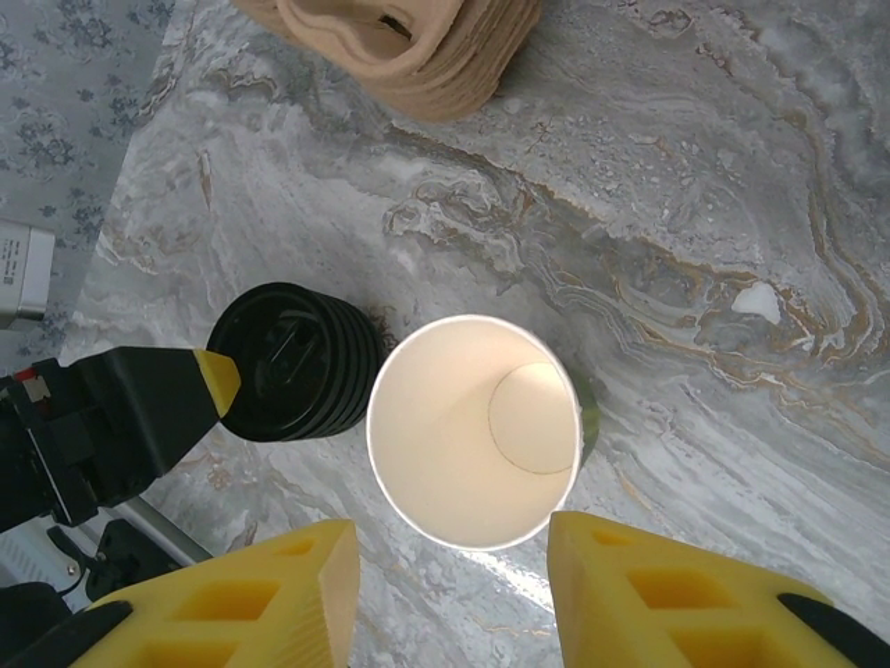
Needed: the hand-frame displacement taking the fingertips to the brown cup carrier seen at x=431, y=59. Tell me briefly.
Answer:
Move 0.3 in left, 3.2 in up and 8.1 in forward.
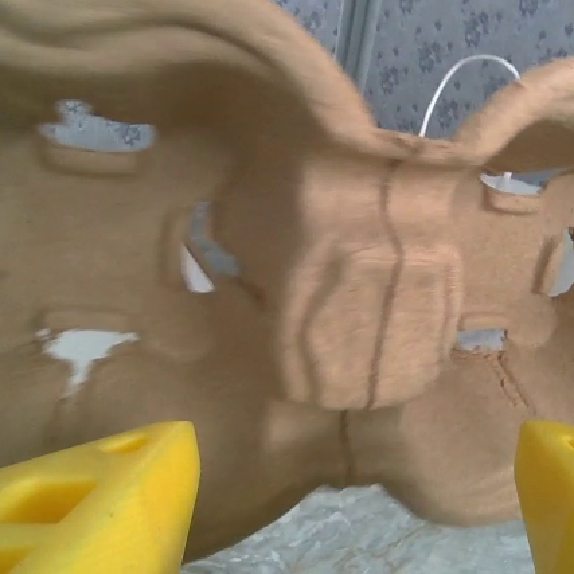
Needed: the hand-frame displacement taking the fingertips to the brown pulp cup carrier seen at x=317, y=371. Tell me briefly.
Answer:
Move 0.3 in left, 0.5 in up and 0.2 in forward.
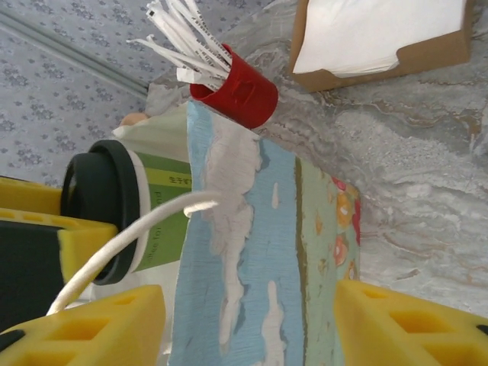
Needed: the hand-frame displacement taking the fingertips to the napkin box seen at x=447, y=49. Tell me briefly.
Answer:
Move 8.5 in right, 2.6 in up and 10.8 in forward.
